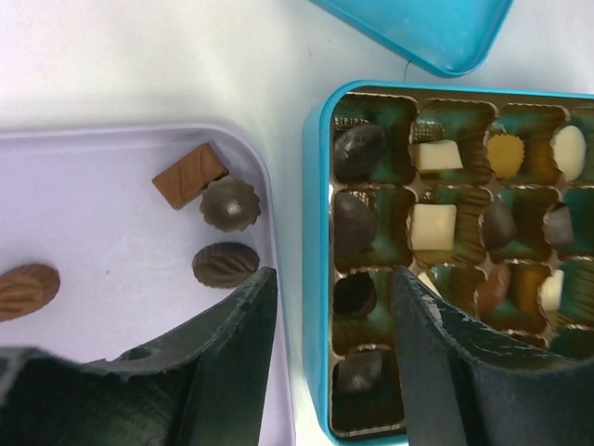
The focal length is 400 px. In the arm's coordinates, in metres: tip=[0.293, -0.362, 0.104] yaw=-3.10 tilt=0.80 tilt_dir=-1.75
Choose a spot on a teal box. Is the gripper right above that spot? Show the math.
Teal box: at (315, 233)
Where the gripper would land: (316, 256)
Gap right in the picture ≈ 0.002 m
Gap up in the picture ≈ 0.009 m
Picture right, in the arm's axes = (cos(yaw), sin(yaw)) = (cos(-3.10), sin(-3.10)) = (-0.999, -0.042)
Picture up, in the arm's axes = (-sin(yaw), cos(yaw)) = (0.042, -0.999)
Move = gap right × picture right + gap up × picture up = 0.002 × (-0.999, -0.042) + 0.009 × (0.042, -0.999) = (-0.002, -0.009) m
Goal = tip + move = (0.293, -0.362) + (-0.002, -0.009) = (0.291, -0.371) m
Distance to move = √((-0.002)² + (-0.009)²) = 0.009 m
Lined up (within 0.02 m)? 0.009 < 0.02, so yes
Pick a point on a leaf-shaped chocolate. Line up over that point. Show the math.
Leaf-shaped chocolate: at (225, 265)
Where the gripper would land: (316, 256)
Gap right in the picture ≈ -0.042 m
Gap up in the picture ≈ -0.010 m
Picture right, in the arm's axes = (cos(yaw), sin(yaw)) = (cos(-3.10), sin(-3.10)) = (-0.999, -0.042)
Picture up, in the arm's axes = (-sin(yaw), cos(yaw)) = (0.042, -0.999)
Move = gap right × picture right + gap up × picture up = -0.042 × (-0.999, -0.042) + (-0.010) × (0.042, -0.999) = (0.042, 0.012) m
Goal = tip + move = (0.293, -0.362) + (0.042, 0.012) = (0.335, -0.350) m
Distance to move = √(0.042² + 0.012²) = 0.044 m
Lined up already (within 0.02 m)? 0.044 ≥ 0.02, so no
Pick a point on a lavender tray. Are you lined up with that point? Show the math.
Lavender tray: at (79, 186)
Where the gripper would land: (316, 256)
Gap right in the picture ≈ -0.115 m
Gap up in the picture ≈ 0.033 m
Picture right, in the arm's axes = (cos(yaw), sin(yaw)) = (cos(-3.10), sin(-3.10)) = (-0.999, -0.042)
Picture up, in the arm's axes = (-sin(yaw), cos(yaw)) = (0.042, -0.999)
Move = gap right × picture right + gap up × picture up = -0.115 × (-0.999, -0.042) + 0.033 × (0.042, -0.999) = (0.116, -0.028) m
Goal = tip + move = (0.293, -0.362) + (0.116, -0.028) = (0.409, -0.390) m
Distance to move = √(0.116² + (-0.028)²) = 0.119 m
Lined up (within 0.02 m)? 0.119 ≥ 0.02, so no
